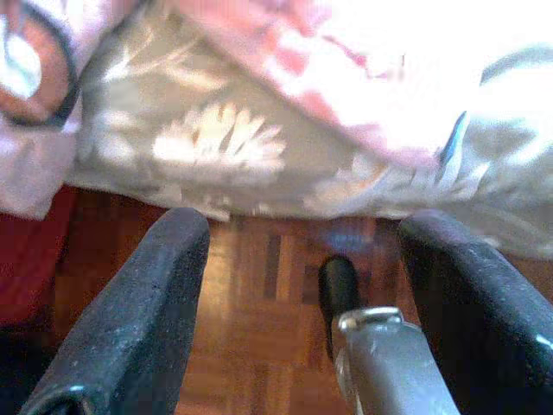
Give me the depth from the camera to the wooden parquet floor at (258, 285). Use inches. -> Looks like 26.6 in.
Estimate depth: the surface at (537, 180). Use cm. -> I'd say 26.5 cm.
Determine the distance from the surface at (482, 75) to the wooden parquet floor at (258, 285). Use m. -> Around 0.541 m.
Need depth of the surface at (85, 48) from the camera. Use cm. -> About 20.8 cm.
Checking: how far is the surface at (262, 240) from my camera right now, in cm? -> About 67.4 cm.
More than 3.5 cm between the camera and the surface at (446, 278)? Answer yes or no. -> yes
